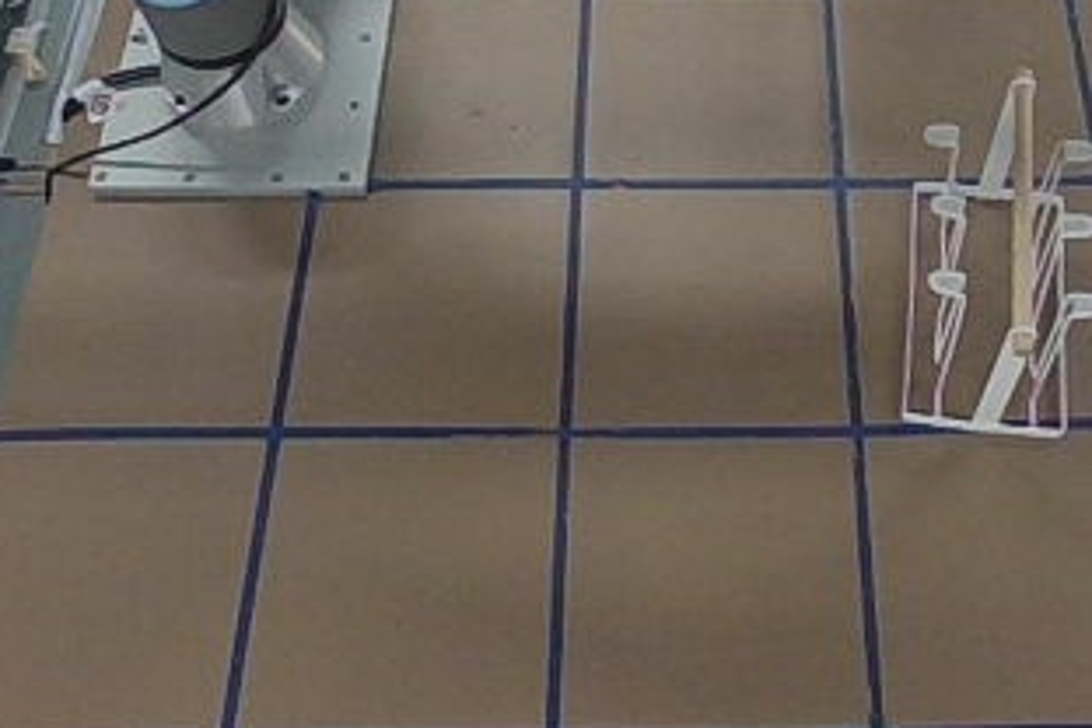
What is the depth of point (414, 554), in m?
1.014
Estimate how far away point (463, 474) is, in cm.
104.7
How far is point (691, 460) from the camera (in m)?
1.051
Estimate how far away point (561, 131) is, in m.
1.210
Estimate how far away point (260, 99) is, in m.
1.170
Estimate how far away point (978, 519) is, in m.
1.026
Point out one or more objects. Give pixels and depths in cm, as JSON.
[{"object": "white wire cup rack", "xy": [981, 320], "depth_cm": 110.5}]
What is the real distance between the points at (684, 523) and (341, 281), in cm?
37.3
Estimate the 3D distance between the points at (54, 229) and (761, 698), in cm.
74.3
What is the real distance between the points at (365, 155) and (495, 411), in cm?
28.3
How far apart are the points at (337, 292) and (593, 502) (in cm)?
29.8
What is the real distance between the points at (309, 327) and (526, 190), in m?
0.225
